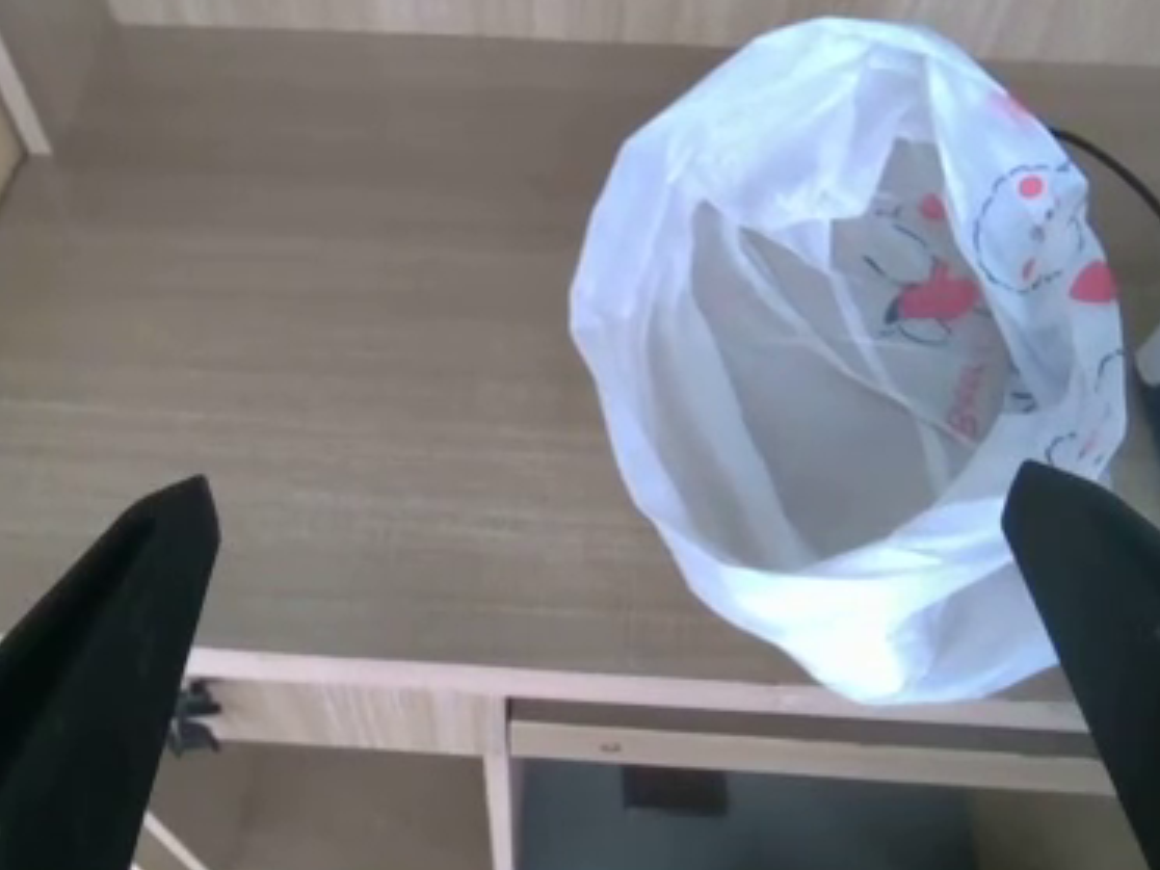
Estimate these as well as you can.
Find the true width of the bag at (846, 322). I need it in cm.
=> Close to 23.9 centimetres.
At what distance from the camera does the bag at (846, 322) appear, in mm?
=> About 547 millimetres.
